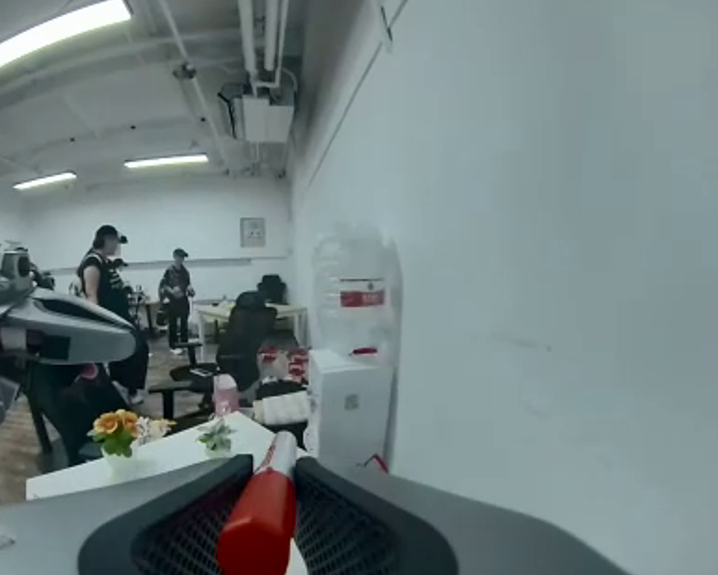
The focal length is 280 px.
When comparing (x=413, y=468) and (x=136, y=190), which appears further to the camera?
(x=136, y=190)

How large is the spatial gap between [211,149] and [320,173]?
8.406 ft

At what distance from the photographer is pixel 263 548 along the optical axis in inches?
1.94

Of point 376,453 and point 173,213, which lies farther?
point 173,213

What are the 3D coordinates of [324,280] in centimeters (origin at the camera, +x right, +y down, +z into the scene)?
(-12.6, -2.9, 105.1)

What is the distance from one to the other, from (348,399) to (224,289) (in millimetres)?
3964

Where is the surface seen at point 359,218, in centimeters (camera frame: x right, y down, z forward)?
(1.1, -34.7, 144.2)

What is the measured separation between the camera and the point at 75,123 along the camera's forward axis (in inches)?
87.84

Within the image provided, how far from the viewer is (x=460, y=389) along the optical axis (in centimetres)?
70.3

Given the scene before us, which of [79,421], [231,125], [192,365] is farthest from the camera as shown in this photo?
[231,125]

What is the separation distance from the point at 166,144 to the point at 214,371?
3.549 m

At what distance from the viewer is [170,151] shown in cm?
344.7

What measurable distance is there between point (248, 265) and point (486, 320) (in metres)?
4.319

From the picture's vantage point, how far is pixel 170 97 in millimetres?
2484

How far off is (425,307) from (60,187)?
606.7 cm

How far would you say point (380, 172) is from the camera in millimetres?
1176

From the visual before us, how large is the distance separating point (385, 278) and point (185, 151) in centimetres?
415.4

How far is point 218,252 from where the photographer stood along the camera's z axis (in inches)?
165.59

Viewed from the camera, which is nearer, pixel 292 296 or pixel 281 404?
pixel 281 404

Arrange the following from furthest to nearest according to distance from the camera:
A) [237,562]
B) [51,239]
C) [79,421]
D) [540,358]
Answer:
[51,239] → [79,421] → [540,358] → [237,562]

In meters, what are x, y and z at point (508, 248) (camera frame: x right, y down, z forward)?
(0.305, -0.082, 0.575)

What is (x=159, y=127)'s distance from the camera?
9.672 feet

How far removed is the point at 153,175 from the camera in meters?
3.749
